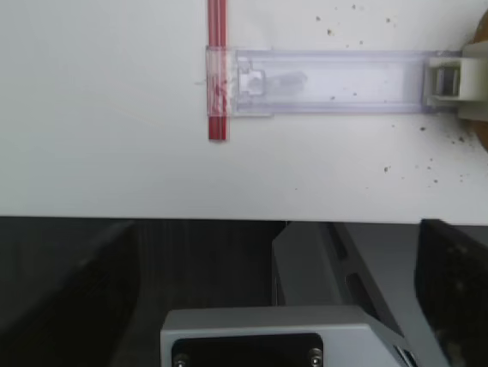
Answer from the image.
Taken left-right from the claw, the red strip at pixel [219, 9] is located 3cm left.
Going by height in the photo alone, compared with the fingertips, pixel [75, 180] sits higher.
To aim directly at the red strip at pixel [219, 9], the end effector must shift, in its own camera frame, up.
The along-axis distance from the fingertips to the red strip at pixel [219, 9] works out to 14cm.
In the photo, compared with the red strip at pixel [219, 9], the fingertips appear lower.
